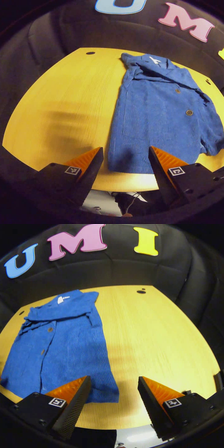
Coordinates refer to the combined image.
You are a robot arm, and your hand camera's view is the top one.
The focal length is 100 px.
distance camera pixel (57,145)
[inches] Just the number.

7.6

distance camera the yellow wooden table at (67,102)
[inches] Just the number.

10.4

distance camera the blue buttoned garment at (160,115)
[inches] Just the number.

9.7

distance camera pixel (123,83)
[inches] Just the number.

12.1

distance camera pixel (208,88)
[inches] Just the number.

14.7

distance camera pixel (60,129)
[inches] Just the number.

8.5

